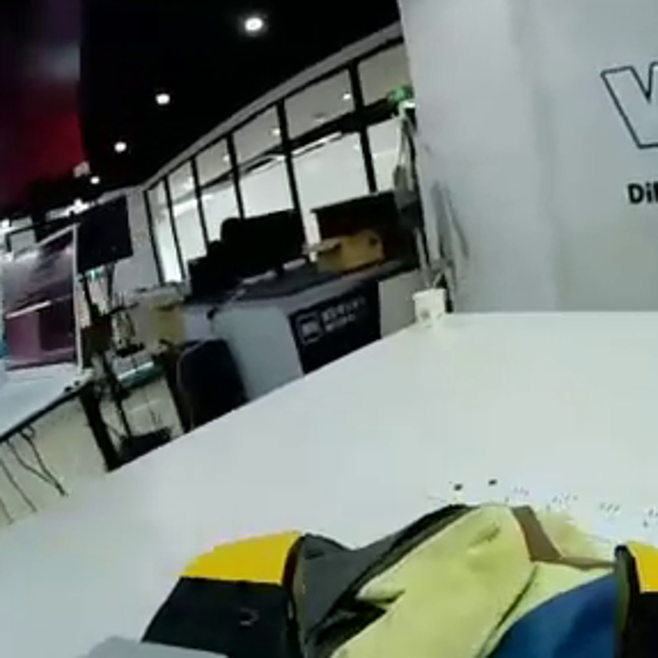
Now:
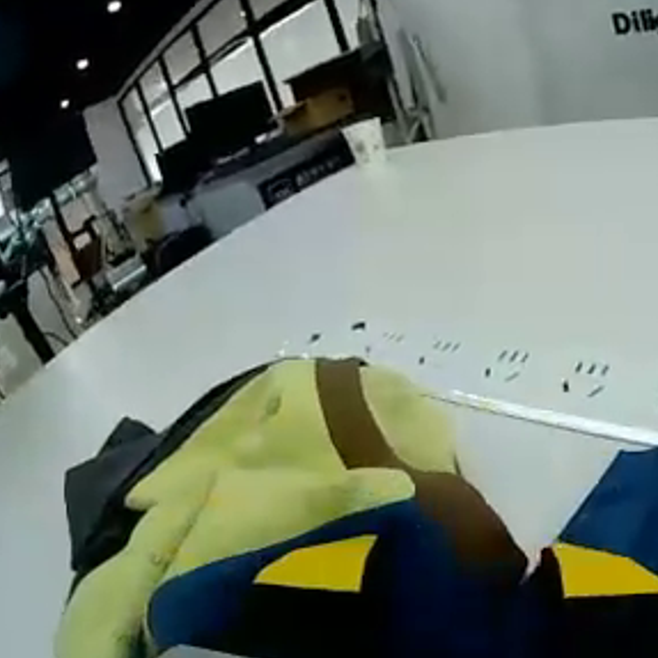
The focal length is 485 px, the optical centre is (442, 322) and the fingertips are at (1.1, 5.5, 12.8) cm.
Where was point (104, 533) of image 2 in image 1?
[338, 613]
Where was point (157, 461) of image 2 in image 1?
[384, 567]
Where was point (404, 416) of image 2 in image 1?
[571, 539]
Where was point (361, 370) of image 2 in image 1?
[534, 514]
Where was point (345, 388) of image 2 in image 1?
[531, 524]
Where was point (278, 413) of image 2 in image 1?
[496, 538]
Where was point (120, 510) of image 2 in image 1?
[350, 598]
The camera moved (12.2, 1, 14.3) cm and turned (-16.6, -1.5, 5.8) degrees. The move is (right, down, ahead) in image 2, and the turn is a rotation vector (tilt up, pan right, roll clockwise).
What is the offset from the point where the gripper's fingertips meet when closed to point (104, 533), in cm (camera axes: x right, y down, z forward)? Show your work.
Same point in image 1: (338, 613)
Lens distortion: too large to triangulate
Estimated depth ≈ 18.4 cm
Right of the camera ≈ -17.1 cm
Down from the camera ≈ 10.6 cm
Offset = (right, down, depth) - fingertips = (-17.1, 10.6, 18.4) - (1.1, 5.5, 12.8) = (-18.2, 5.1, 5.6) cm
Between the fingers? no
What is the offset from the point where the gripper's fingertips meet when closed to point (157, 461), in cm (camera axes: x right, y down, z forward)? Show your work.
Same point in image 1: (384, 567)
Lens distortion: too large to triangulate
Estimated depth ≈ 20.3 cm
Right of the camera ≈ -14.1 cm
Down from the camera ≈ 6.9 cm
Offset = (right, down, depth) - fingertips = (-14.1, 6.9, 20.3) - (1.1, 5.5, 12.8) = (-15.2, 1.4, 7.5) cm
Between the fingers? no
